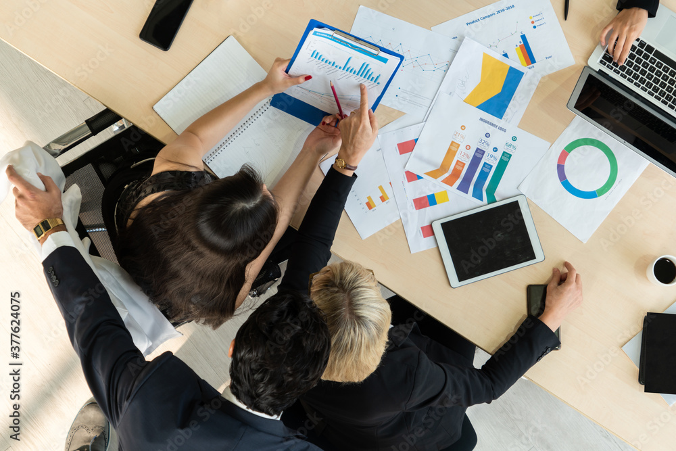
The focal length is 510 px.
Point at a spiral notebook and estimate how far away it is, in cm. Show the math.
Location: (255, 128)
Edge pixels: (190, 71), (288, 167)
Apparent size = sqrt((288 - 190)^2 + (167 - 71)^2) = 137 px
True size ≈ 33.8 cm
Distance from the camera = focal length * true size / apparent size = 510 * 33.8 / 137 = 125.8 cm
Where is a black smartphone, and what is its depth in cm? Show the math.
Location: (539, 303)
Edge pixels: (530, 285), (560, 348)
Apparent size = sqrt((560 - 530)^2 + (348 - 285)^2) = 70 px
True size ≈ 16.7 cm
Distance from the camera = focal length * true size / apparent size = 510 * 16.7 / 70 = 121.7 cm
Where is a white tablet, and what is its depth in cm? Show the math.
Location: (487, 241)
Edge pixels: (441, 255), (535, 226)
Apparent size = sqrt((535 - 441)^2 + (255 - 226)^2) = 98 px
True size ≈ 23.4 cm
Distance from the camera = focal length * true size / apparent size = 510 * 23.4 / 98 = 121.8 cm
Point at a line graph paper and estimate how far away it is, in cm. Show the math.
Location: (415, 55)
Edge pixels: (364, 6), (432, 99)
Apparent size = sqrt((432 - 364)^2 + (99 - 6)^2) = 115 px
True size ≈ 28.1 cm
Distance from the camera = focal length * true size / apparent size = 510 * 28.1 / 115 = 124.6 cm
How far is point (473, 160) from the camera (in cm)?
123.3
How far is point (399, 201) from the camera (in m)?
1.235
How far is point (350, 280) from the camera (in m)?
1.012
